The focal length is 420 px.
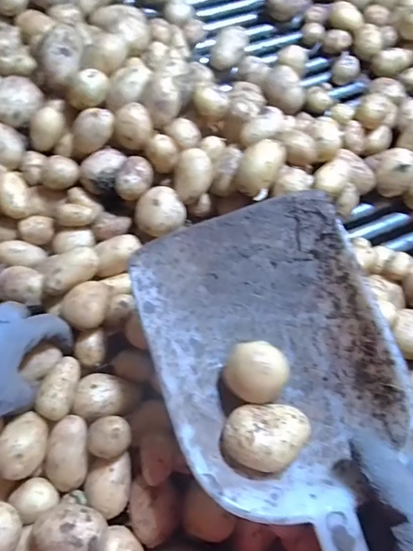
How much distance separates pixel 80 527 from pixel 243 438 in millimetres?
147

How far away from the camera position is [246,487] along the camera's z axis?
31.3 cm

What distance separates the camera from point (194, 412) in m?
0.340

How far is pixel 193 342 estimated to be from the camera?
37.4cm

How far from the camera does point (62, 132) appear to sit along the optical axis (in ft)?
1.676

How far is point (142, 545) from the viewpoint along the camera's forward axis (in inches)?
14.22

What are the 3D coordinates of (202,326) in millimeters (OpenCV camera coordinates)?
(-4, 47, 382)

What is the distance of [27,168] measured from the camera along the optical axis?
49.7cm

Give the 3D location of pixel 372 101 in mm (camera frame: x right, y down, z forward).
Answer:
(211, -222, 534)

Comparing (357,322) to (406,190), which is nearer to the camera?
(357,322)

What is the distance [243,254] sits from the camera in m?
0.385

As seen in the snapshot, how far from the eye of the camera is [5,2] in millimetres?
554

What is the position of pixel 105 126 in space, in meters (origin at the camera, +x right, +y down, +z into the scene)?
(-0.111, -0.162, 0.454)

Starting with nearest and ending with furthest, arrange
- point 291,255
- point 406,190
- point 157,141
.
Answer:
point 291,255 → point 157,141 → point 406,190

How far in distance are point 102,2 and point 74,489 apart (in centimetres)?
63.2

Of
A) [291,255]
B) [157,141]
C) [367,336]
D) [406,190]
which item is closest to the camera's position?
[367,336]

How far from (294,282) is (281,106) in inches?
11.71

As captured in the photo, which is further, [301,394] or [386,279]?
[386,279]

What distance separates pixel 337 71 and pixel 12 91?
0.447m

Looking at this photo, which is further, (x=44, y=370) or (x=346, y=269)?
(x=44, y=370)

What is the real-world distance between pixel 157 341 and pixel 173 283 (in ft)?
0.189

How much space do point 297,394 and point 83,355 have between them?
8.27 inches

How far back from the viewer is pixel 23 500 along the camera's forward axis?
0.355 m
